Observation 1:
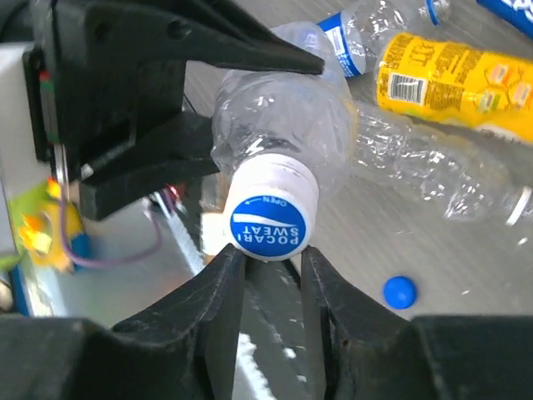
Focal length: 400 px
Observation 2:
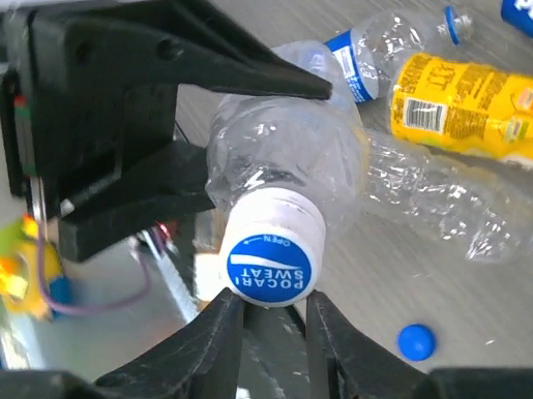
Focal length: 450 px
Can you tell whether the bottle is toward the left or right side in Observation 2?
Right.

